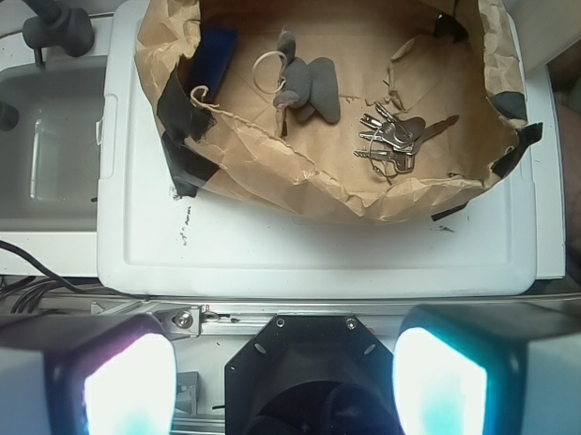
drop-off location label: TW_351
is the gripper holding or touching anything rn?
No, the gripper's fingers are apart with nothing visible between them.
How far is the point at (346, 215) from where the picture was taken? Answer in a sentence.
The scene depth at the point at (346, 215) is 6.5 in.
Camera-to-point at (2, 281) range? Answer in a sentence.
Looking through the camera, the point at (2, 281) is about 10.9 in away.
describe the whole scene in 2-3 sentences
A crumpled brown paper container with dark tape on its edges sits on a white board, holding a bunch of keys, a grey soft-looking object with a ring and a dark blue item. A grey sink with a dark tap is on the left. The gripper's two glowing fingers and a black bracket show at the bottom, with some black cables to the left.
What's the distance to the white plastic lid located at (313, 248) from the camera position? Answer in a sentence.
The estimated depth of the white plastic lid located at (313, 248) from the camera is 11.1 in.
What is the distance between the point at (28, 232) and the white plastic lid located at (313, 248), measured point to point? Answer in a sentence.
The segment joining the point at (28, 232) and the white plastic lid located at (313, 248) has a length of 11.3 in.
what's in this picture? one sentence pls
A wrist or gripper camera view looking down at an open brown paper container with keys and a few other items in it, on a white surface beside a grey sink.
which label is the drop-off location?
The drop-off location label is TW_351.
